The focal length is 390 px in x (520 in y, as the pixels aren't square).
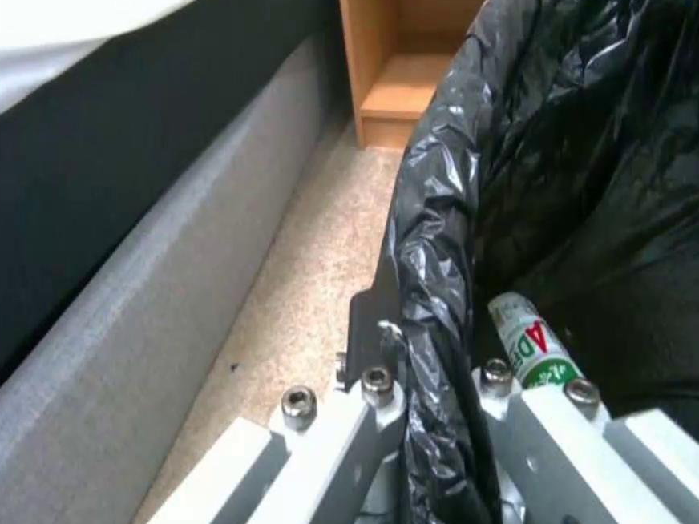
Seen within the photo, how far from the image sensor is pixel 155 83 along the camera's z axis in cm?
38.0

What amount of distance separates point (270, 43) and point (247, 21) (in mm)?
54

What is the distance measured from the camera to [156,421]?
1.407 ft

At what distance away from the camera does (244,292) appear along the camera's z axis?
55.5 centimetres

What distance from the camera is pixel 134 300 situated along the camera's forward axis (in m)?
0.372

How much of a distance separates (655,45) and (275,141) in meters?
0.484

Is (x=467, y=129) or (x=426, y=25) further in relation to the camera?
(x=426, y=25)

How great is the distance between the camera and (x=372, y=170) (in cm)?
72.0

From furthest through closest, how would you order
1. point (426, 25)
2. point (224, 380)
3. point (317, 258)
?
point (426, 25) > point (317, 258) > point (224, 380)

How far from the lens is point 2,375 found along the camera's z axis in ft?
1.016

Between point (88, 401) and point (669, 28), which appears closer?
point (669, 28)

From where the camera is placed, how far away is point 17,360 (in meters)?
0.318

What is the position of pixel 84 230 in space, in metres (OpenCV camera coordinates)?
(-0.235, -0.021, 0.347)

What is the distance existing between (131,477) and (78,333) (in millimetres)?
141

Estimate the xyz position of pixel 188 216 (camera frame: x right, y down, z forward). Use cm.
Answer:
(-17.4, -3.7, 42.5)

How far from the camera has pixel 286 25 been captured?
1.821ft

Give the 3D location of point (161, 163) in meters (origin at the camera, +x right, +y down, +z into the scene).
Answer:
(-0.194, -0.076, 0.406)

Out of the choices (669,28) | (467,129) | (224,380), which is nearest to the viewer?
(467,129)

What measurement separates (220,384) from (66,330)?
0.191 meters

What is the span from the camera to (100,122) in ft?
1.116

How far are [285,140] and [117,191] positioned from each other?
0.279 meters

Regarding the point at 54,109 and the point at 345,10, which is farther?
the point at 345,10

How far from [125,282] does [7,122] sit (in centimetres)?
12.9
